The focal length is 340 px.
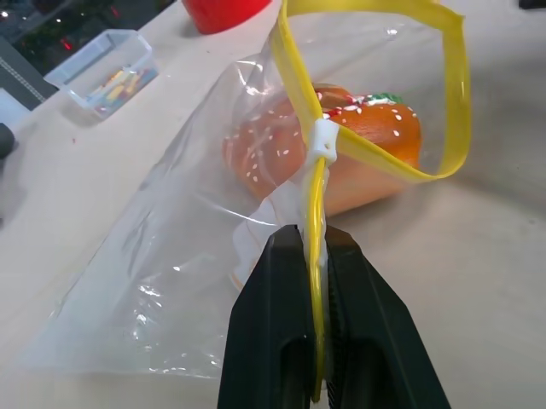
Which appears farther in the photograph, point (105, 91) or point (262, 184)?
point (105, 91)

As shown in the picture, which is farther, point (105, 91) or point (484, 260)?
point (105, 91)

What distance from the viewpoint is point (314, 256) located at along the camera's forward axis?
0.071 m

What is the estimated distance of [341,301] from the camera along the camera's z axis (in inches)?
2.46

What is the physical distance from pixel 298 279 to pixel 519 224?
4.01 inches

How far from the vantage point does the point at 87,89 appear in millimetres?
394

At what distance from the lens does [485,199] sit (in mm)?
133

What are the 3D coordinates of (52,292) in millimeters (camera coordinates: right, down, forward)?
(-136, 52, 206)

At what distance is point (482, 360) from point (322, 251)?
0.230ft

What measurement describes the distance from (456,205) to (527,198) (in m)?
0.024

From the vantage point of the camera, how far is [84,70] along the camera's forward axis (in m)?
0.404

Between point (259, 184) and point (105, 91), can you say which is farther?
point (105, 91)

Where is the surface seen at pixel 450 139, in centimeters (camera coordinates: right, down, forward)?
(8.4, -3.3, 15.9)

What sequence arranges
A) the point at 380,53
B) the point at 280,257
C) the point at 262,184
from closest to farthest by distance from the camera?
the point at 280,257 → the point at 262,184 → the point at 380,53

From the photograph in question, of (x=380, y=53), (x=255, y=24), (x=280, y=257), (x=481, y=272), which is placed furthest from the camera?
(x=255, y=24)

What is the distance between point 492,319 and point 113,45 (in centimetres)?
46.7

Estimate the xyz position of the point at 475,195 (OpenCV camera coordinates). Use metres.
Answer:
(0.082, -0.005, 0.136)

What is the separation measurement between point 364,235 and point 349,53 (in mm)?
159

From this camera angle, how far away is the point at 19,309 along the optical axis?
21.0 centimetres

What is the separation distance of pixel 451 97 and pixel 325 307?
0.484ft

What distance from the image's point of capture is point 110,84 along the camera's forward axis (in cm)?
36.4

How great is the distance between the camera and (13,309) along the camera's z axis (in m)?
0.213

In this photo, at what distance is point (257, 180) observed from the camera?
0.166 metres
